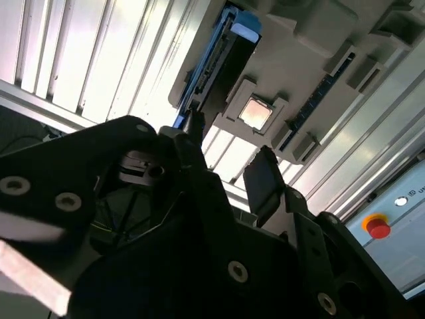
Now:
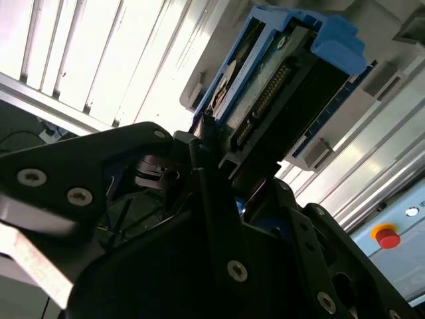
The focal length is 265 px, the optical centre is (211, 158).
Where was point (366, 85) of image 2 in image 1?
[349, 78]
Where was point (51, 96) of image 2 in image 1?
[45, 99]
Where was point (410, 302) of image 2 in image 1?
[404, 294]
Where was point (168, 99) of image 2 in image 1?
[156, 98]
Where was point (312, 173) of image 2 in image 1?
[301, 166]
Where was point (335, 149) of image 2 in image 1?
[321, 142]
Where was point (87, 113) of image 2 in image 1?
[79, 114]
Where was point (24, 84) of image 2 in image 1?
[19, 87]
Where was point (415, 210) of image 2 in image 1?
[404, 199]
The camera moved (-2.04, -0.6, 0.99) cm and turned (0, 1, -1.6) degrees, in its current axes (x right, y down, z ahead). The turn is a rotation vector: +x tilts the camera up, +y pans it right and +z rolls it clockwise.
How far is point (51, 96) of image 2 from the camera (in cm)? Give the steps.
Same point in image 1: (45, 99)
Lens distortion: small
Without the rotation = (45, 99) rotated by (0, -1, 1.6) degrees = (40, 94)
Parallax in x = 40 − 51 = -11 px
Pixels from centre = 40 − 211 = -171 px
Depth = (focal length × move right − pixels from centre × move ahead) / parallax = (265 × (-2.04) − (-171) × 0.99) / (-11) = (-540.6 − (-169.29)) / (-11) = -371.31 / (-11) = 33.8 cm
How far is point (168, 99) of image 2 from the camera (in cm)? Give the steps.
Same point in image 1: (156, 98)
Lens distortion: small
Without the rotation = (156, 98) rotated by (0, -1, 1.6) degrees = (153, 96)
Parallax in x = 153 − 168 = -15 px
Pixels from centre = 153 − 211 = -58 px
Depth = (focal length × move right − pixels from centre × move ahead) / parallax = (265 × (-2.04) − (-58) × 0.99) / (-15) = (-540.6 − (-57.42)) / (-15) = -483.18 / (-15) = 32.2 cm
